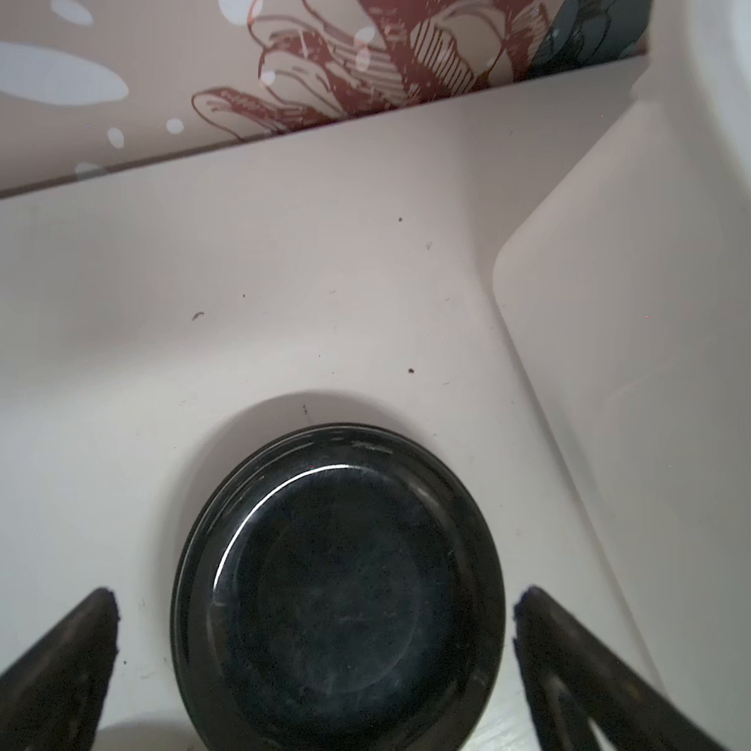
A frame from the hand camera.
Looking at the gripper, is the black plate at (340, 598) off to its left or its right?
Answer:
Right
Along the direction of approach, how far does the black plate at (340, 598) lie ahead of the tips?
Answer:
Around 7.3 centimetres
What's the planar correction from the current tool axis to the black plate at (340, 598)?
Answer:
1.4 centimetres to the right, 9.6 centimetres down
